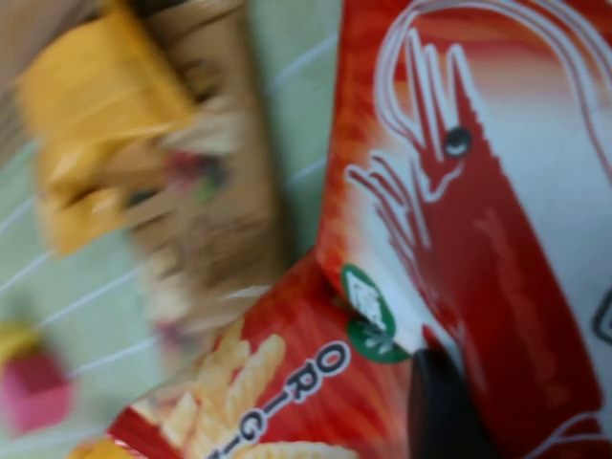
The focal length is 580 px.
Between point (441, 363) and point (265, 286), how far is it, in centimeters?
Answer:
Looks like 14 centimeters.
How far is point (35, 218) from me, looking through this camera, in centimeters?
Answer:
Point (35, 218) sits about 40 centimeters away.
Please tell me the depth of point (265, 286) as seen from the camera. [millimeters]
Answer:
Maybe 237 millimeters.
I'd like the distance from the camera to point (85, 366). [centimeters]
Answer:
Roughly 38 centimeters.
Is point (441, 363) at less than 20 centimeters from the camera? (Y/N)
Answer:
Y
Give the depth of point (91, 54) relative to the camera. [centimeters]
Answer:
That's 25 centimeters.
